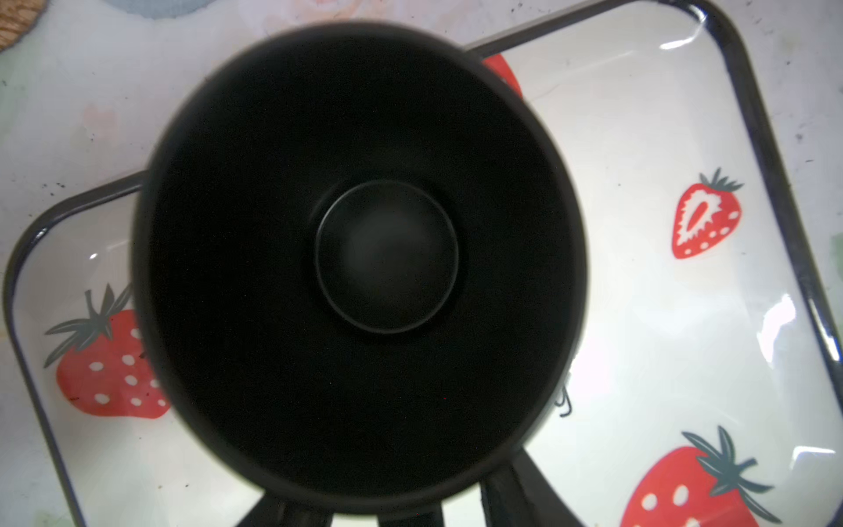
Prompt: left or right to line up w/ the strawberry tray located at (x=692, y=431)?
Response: right

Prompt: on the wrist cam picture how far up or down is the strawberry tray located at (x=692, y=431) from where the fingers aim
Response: down: 5.6 cm

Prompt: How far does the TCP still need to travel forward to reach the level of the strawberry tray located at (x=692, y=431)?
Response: 3.4 cm

